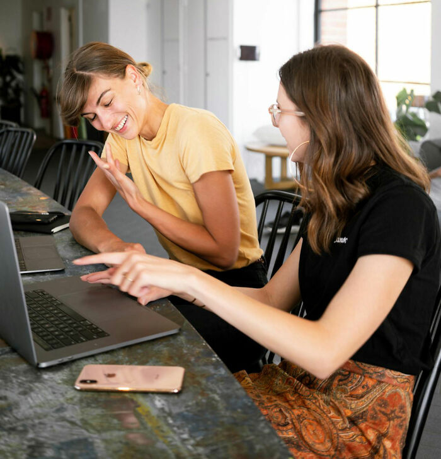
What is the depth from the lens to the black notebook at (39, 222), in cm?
191.7
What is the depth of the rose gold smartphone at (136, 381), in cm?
92.2
